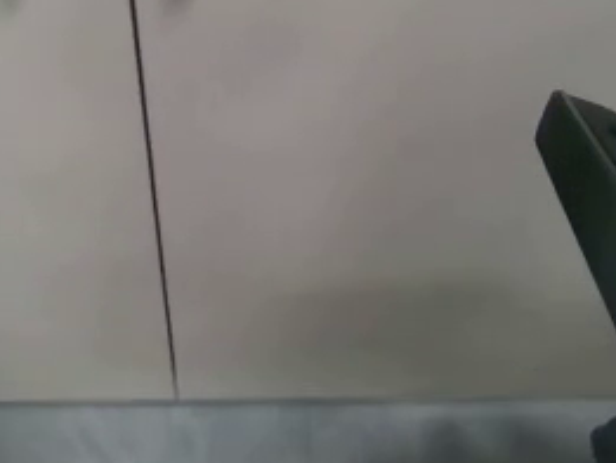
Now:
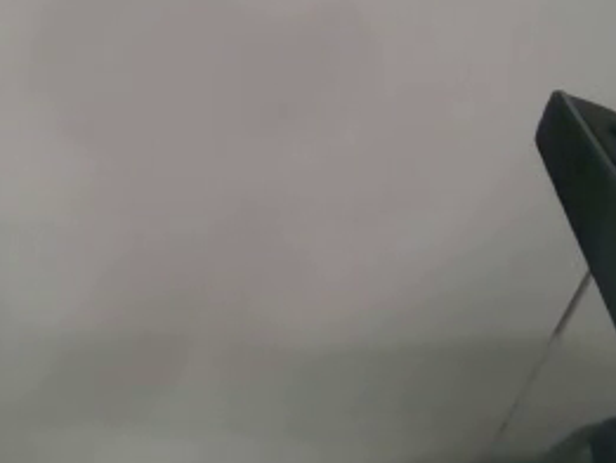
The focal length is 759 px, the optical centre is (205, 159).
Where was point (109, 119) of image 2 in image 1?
[448, 15]
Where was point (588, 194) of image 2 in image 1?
on the gripper
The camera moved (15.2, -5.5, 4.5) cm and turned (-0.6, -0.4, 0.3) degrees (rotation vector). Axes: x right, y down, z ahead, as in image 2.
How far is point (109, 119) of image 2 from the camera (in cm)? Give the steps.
Match in image 1: (448, 15)
Lens distortion: small
With the camera's turn undone = (448, 15) rotated by (0.6, 0.4, -0.3) degrees = (454, 5)
Shift in x = 454 - 109 = 345 px
Pixels from centre = 454 - 205 = 249 px
Depth = (focal length * move right - pixels from centre * move ahead) / shift = (759 * 15.2 - 249 * 4.5) / 345 = (11536.8 - 1120.5) / 345 = 10416.3 / 345 = 30.2 cm
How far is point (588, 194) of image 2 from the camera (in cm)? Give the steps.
Match in image 1: it moves with the camera, so can't triangulate
Depth by eye ~ 11.2 cm
